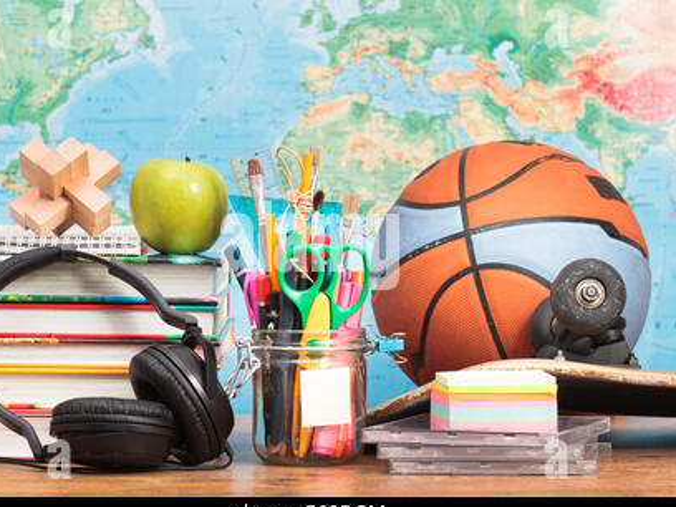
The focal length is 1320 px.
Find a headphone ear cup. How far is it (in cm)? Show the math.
Pixel: (115, 431)
Edge pixels: (52, 424), (174, 438)
Size in the image = sqrt((174 - 52)^2 + (438 - 424)^2) = 123 px
True size ≈ 8.1 cm
Distance from the camera = focal length * true size / size in the image = 1320 * 8.1 / 123 = 86.9 cm
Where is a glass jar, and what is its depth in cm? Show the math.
Pixel: (309, 395)
Edge pixels: (300, 464), (317, 332)
Size in the image = sqrt((317 - 300)^2 + (464 - 332)^2) = 133 px
True size ≈ 9.3 cm
Distance from the camera = focal length * true size / size in the image = 1320 * 9.3 / 133 = 92.3 cm
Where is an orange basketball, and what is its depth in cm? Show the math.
Pixel: (496, 251)
Edge pixels: (373, 307), (618, 194)
Size in the image = sqrt((618 - 373)^2 + (307 - 194)^2) = 270 px
True size ≈ 22.2 cm
Distance from the camera = focal length * true size / size in the image = 1320 * 22.2 / 270 = 108.5 cm
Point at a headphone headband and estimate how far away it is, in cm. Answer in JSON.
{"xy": [30, 265], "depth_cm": 92.8}
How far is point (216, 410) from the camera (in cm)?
88.4
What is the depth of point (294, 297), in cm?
92.0
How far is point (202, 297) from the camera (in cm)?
95.1
